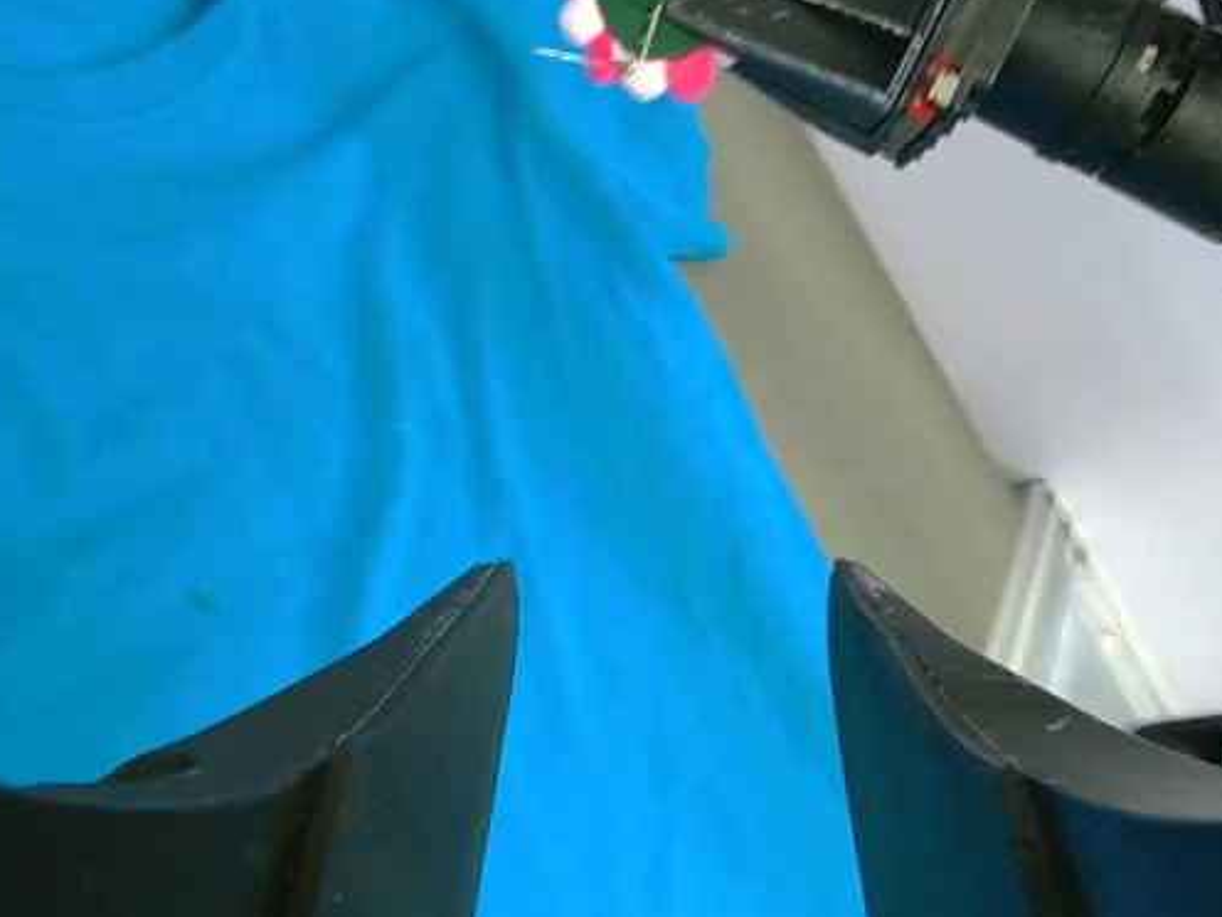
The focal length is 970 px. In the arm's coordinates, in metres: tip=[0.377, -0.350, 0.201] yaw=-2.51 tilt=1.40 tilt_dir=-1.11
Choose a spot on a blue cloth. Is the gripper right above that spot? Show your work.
Blue cloth: at (279, 311)
Going straight down, the gripper lands at: (216, 733)
Gap right in the image ≈ -0.009 m, after correcting for the viewing angle (in raw pixels, the point is right of the landing spot)
Gap up in the image ≈ 0.134 m
Image right, in the arm's axes = (cos(yaw), sin(yaw)) = (cos(-2.51), sin(-2.51)) = (-0.807, -0.590)
Image up, in the arm's axes = (-sin(yaw), cos(yaw)) = (0.590, -0.807)
Move = gap right × image right + gap up × image up = -0.009 × (-0.807, -0.590) + 0.134 × (0.590, -0.807) = (0.086, -0.103) m
Target = tip + move = (0.377, -0.350) + (0.086, -0.103) = (0.463, -0.453) m
Distance to move = √(0.086² + (-0.103)²) = 0.134 m
Lined up (within 0.02 m)? 0.134 ≥ 0.02, so no
